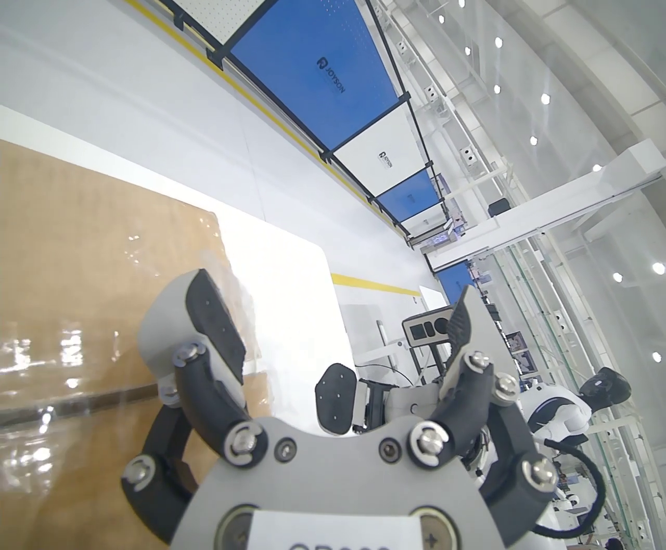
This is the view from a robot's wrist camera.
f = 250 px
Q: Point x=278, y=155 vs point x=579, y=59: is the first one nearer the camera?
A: yes
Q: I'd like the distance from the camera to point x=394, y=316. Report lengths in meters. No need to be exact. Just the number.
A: 2.9
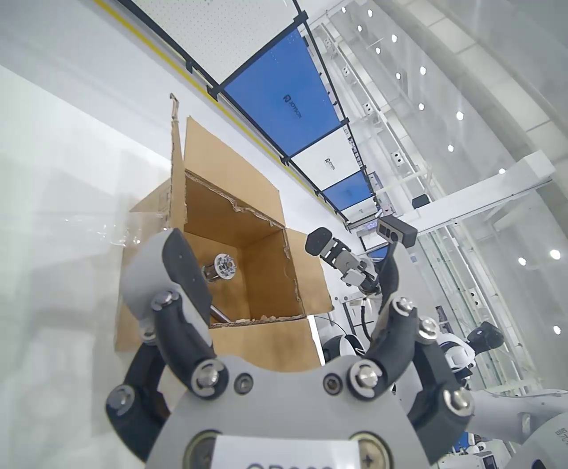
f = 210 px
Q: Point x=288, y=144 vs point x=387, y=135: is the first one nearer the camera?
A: yes
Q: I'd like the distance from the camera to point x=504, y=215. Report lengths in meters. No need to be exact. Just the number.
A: 4.5
